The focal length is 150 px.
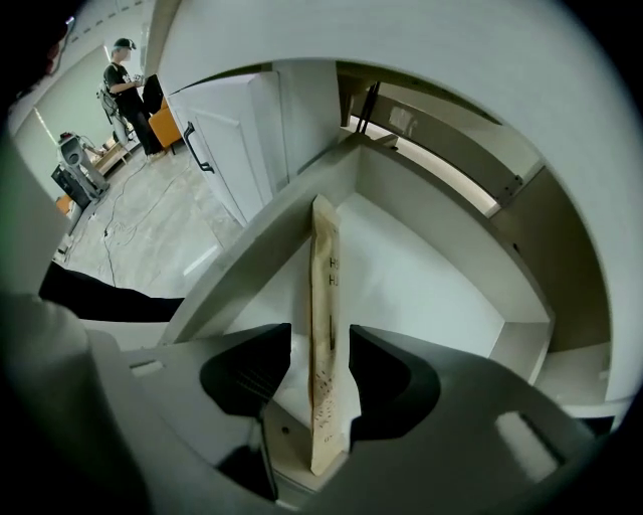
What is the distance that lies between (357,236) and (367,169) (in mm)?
62

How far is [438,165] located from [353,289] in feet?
1.500

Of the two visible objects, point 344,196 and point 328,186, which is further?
point 344,196

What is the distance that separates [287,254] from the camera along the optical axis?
0.447 feet

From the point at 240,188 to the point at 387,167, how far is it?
210 mm

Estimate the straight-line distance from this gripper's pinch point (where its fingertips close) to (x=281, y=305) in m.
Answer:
0.041

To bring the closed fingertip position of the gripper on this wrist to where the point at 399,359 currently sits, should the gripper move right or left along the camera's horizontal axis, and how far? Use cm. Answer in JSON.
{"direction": "right", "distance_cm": 3.7}

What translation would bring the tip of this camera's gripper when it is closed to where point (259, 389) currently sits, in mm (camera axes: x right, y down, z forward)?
(-26, 18, -47)

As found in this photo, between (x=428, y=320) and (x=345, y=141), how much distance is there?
0.172 meters

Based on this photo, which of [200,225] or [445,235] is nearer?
[445,235]

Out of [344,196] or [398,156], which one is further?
[344,196]

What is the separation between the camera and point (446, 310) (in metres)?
0.115

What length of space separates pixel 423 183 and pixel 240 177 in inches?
7.97

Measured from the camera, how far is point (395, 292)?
0.126 meters

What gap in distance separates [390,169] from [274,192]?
0.099 meters

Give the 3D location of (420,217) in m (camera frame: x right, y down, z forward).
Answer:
(0.087, -0.032, 0.120)

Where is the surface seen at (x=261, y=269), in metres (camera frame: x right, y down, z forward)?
(-0.049, 0.013, 0.115)

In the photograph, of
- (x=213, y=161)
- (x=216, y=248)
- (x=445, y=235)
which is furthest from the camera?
(x=216, y=248)

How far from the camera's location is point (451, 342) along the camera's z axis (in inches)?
4.16

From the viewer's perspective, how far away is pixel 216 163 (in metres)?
0.228

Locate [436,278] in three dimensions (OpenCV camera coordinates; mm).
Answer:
(109, 24, 125)

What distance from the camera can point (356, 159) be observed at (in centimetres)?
11.5

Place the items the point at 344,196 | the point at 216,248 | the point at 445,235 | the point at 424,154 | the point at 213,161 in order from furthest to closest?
the point at 216,248, the point at 424,154, the point at 213,161, the point at 344,196, the point at 445,235

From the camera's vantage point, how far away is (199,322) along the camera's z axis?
3.41 inches

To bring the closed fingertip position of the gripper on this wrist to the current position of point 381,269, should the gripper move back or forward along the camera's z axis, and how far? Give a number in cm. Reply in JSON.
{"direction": "forward", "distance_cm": 2.6}

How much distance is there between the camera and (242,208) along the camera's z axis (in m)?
0.309

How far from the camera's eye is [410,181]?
99 mm
